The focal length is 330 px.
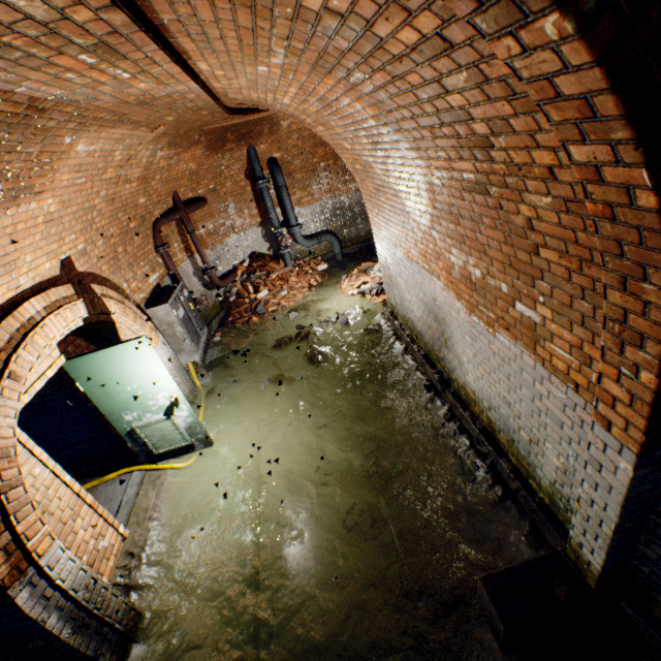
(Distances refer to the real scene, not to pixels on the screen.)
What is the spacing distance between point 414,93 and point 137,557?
17.5 feet

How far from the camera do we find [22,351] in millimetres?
3059

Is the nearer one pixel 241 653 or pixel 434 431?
pixel 241 653

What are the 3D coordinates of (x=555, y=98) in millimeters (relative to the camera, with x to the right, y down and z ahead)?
(647, -668, 952)

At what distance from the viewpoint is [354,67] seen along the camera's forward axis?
1849mm

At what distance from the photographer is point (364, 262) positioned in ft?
31.1

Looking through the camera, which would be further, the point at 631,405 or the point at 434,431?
the point at 434,431

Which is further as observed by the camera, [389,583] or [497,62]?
[389,583]

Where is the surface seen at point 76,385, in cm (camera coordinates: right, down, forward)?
(-332, 72, 432)

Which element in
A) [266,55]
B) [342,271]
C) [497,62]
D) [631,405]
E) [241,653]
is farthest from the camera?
[342,271]

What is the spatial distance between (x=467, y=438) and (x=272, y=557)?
284 centimetres

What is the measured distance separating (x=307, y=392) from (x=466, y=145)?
4.91m

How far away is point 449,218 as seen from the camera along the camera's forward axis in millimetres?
2961

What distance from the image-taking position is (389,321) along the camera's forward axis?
687 centimetres

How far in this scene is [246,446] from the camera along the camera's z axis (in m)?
5.50

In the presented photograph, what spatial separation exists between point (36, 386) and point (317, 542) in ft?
12.1

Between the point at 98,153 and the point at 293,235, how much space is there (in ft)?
20.4

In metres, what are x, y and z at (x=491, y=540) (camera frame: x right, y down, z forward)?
(1.64, 2.14, 3.37)

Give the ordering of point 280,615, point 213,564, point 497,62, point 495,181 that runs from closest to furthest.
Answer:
1. point 497,62
2. point 495,181
3. point 280,615
4. point 213,564

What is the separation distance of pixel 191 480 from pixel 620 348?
5335 mm

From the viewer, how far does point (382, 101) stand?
2.16 m

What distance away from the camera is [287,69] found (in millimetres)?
2420

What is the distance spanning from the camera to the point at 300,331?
759 cm
